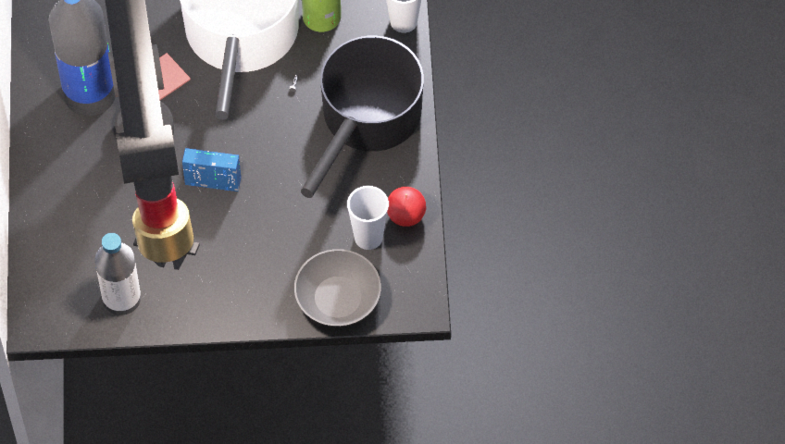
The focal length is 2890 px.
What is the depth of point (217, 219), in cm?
473.1
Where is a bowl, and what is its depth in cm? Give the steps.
Position in the image: (337, 287)
Edges: (294, 287), (380, 287)
Apparent size = 380 - 294 = 86 px
Actual size ≈ 13.7 cm
Depth = focal length · actual size / apparent size = 2890 · 13.7 / 86 = 460.4 cm
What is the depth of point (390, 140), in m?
4.771
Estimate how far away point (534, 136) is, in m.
5.819
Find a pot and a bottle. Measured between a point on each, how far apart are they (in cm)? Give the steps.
Pot: at (367, 99), depth ≈ 483.8 cm
Bottle: at (118, 276), depth ≈ 453.1 cm
Difference in the image plane ≈ 48.6 cm
Depth difference = 483.8 - 453.1 = 30.7 cm
Total distance = √(difference in the image plane² + depth difference²) = √(48.6² + 30.7²) = 57.5 cm
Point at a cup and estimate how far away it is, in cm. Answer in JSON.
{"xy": [367, 215], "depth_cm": 469.7}
